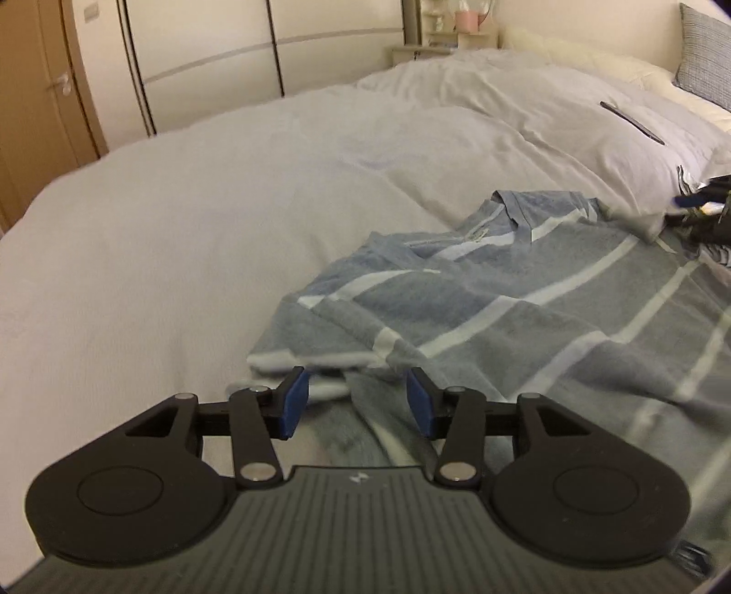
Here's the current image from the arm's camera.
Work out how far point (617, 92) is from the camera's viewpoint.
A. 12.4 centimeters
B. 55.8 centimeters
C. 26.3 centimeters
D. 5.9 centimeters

B

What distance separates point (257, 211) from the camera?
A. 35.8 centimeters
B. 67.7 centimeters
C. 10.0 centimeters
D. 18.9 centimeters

A

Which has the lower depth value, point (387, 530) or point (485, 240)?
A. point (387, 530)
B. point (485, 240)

A

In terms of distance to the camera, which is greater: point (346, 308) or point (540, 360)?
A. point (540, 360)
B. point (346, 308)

B

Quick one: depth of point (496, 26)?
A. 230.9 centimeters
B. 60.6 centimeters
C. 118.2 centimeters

C

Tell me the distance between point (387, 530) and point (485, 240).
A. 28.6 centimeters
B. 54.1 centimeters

A

